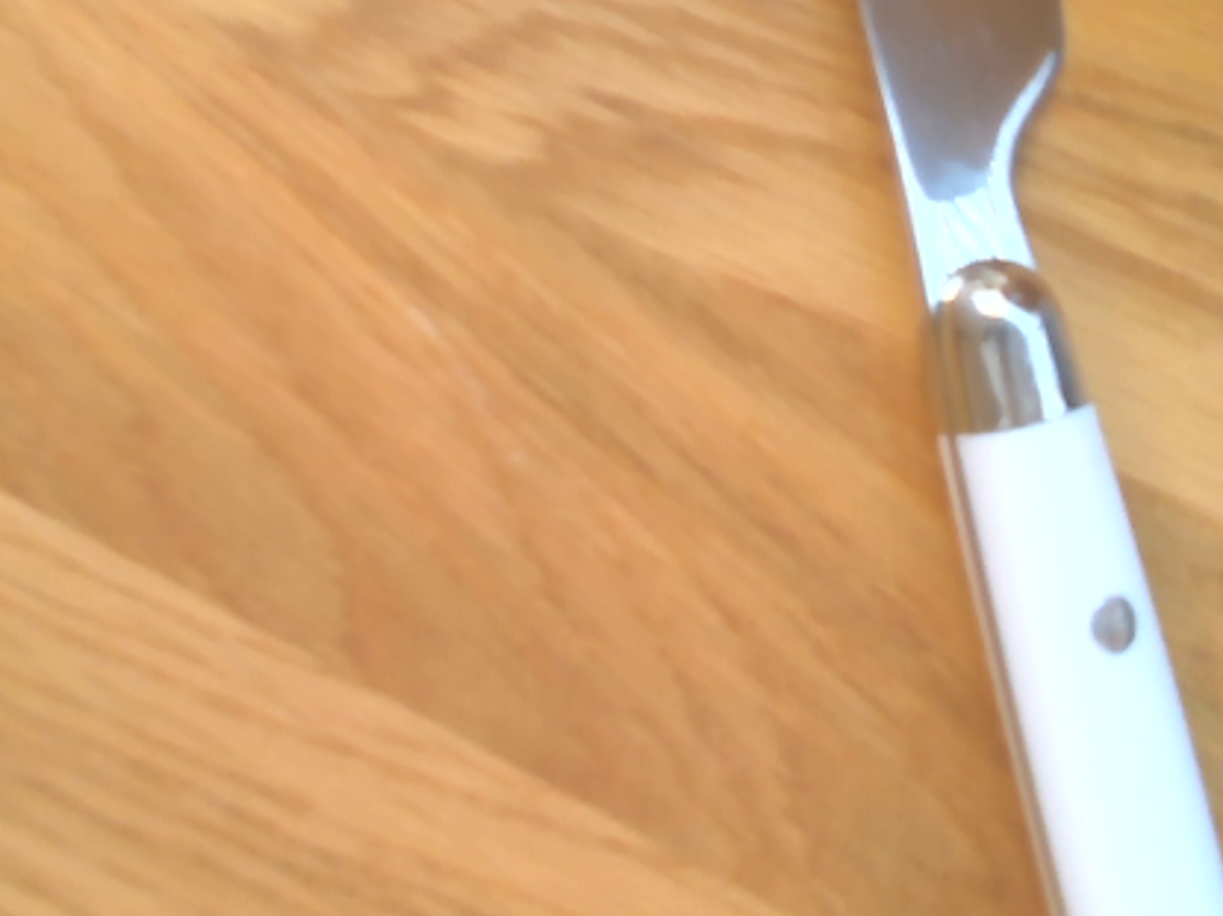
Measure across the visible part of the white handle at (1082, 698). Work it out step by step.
Real size ≈ 1.3 cm
Edge pixels: (1006, 718), (1172, 676)
Size in pixels = sqrt((1172 - 1006)^2 + (718 - 676)^2) = 171 px
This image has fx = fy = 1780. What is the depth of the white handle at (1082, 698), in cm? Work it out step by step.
Distance = focal length * real size / size in pixels = 1780 * 1.3 / 171 = 13.5 cm
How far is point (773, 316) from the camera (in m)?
0.150
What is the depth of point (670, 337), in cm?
15.1
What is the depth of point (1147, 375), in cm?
14.7
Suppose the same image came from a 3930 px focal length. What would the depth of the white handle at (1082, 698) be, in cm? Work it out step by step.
Distance = focal length * real size / size in pixels = 3930 * 1.3 / 171 = 29.9 cm
